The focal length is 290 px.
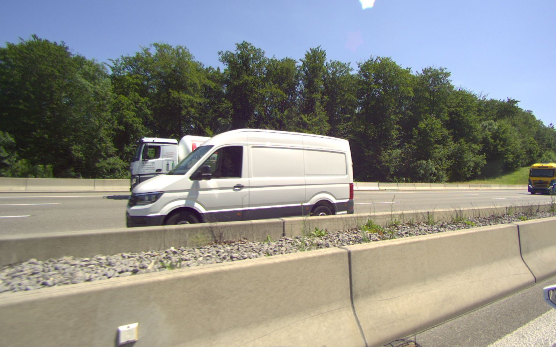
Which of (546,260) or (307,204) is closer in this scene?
(546,260)

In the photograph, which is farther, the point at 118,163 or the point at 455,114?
the point at 455,114

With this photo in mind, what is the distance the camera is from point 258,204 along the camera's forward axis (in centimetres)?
672

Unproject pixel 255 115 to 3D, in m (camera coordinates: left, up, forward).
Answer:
(4.65, 10.98, 54.03)

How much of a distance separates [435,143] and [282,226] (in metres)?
69.2

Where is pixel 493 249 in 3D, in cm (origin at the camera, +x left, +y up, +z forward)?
(-298, -99, 398)

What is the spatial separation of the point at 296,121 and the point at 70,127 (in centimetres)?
4355

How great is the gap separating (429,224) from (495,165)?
85586mm

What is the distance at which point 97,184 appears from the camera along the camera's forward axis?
19.4 meters

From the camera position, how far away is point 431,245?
3264mm

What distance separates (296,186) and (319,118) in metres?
58.6

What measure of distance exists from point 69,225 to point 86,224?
352 mm

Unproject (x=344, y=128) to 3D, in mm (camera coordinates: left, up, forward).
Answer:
(-17848, 12702, 79632)

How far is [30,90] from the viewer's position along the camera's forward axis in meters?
38.8

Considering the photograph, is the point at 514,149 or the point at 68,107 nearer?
the point at 68,107

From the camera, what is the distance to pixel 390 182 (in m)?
9.18

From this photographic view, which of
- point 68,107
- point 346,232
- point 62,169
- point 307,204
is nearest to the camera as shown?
point 346,232

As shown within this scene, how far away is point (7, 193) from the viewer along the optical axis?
14574 millimetres

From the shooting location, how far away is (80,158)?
43821mm

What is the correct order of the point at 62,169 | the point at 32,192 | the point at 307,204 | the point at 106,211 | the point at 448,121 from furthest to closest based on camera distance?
the point at 448,121, the point at 62,169, the point at 32,192, the point at 106,211, the point at 307,204

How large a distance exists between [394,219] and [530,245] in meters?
2.12

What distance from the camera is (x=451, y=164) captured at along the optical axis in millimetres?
66966

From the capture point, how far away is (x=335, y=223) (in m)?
4.70
